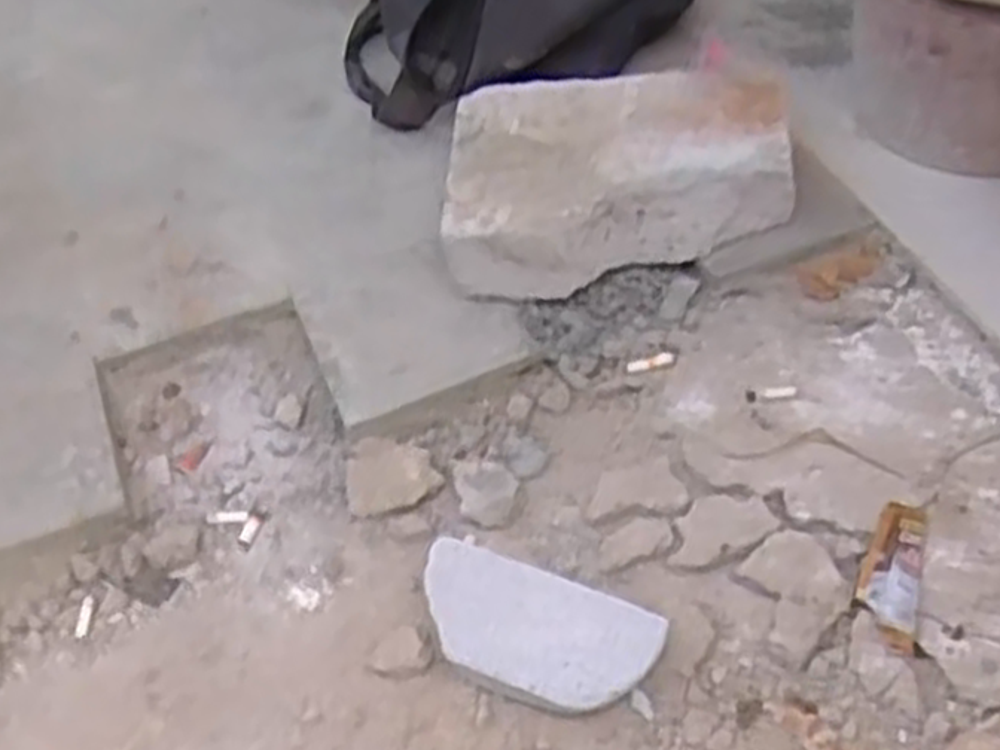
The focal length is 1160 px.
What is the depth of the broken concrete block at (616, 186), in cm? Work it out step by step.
Endpoints: (443, 200), (793, 170)
Actual size ≈ 28.4 cm
Apparent size = √((793 - 443)² + (200 - 170)²) = 351 px
Depth = focal length × actual size / apparent size = 1160 × 28.4 / 351 = 93.9 cm
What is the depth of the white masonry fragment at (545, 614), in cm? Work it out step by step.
Endpoints: (423, 575), (657, 662)
Actual size ≈ 15.6 cm
Apparent size = √((657 - 423)² + (662 - 575)²) = 250 px
Depth = focal length × actual size / apparent size = 1160 × 15.6 / 250 = 72.4 cm
